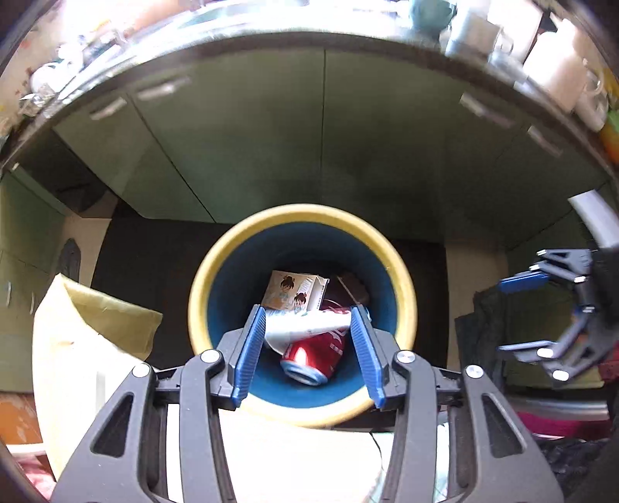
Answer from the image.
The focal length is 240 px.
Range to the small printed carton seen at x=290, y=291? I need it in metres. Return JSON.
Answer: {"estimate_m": 0.311}
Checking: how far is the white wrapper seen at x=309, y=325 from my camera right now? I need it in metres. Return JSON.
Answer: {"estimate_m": 0.266}
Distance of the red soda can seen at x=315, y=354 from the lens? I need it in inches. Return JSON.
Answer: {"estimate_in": 10.9}
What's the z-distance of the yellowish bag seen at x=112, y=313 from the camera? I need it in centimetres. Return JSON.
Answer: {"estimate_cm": 31.0}
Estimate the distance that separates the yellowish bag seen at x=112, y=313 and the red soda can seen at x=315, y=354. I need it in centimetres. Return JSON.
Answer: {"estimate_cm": 36.2}
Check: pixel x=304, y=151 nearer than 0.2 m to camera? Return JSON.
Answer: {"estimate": false}
